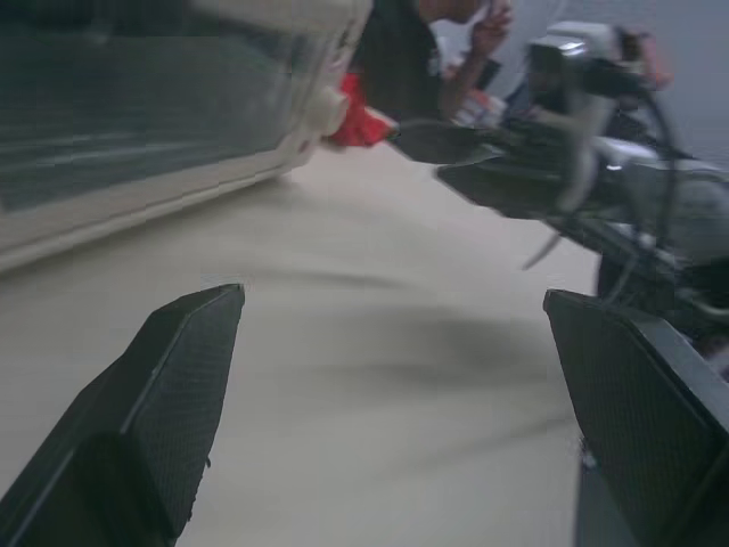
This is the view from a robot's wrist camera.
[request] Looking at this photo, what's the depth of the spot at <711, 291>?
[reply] Around 33.0 cm.
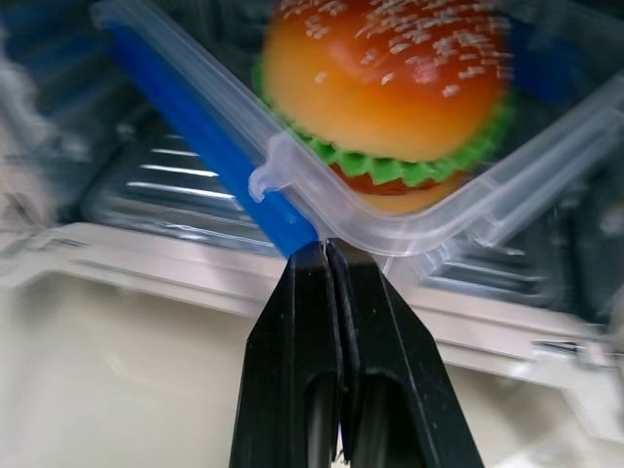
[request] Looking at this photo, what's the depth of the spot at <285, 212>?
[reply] Around 12.1 cm.
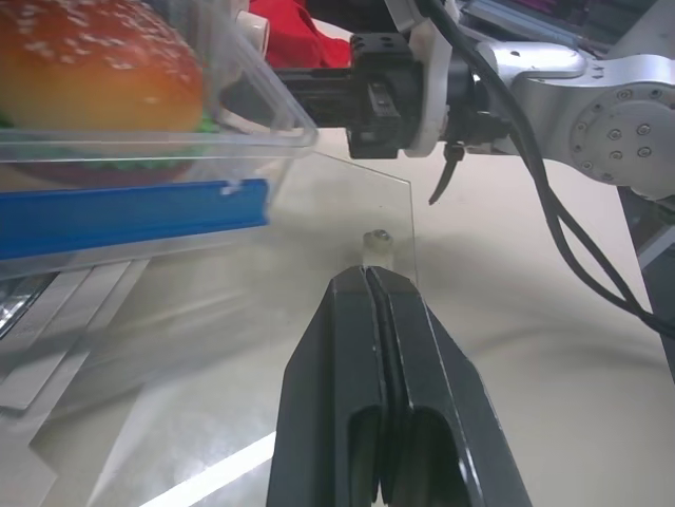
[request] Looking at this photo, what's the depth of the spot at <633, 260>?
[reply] Around 38.7 cm.
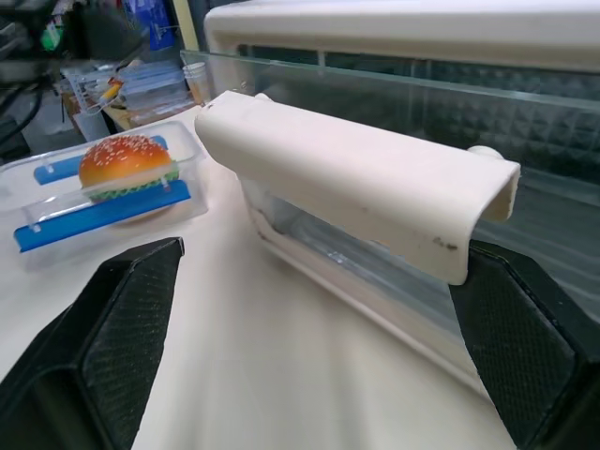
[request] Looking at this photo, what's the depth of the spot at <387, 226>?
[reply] Around 9.2 cm.
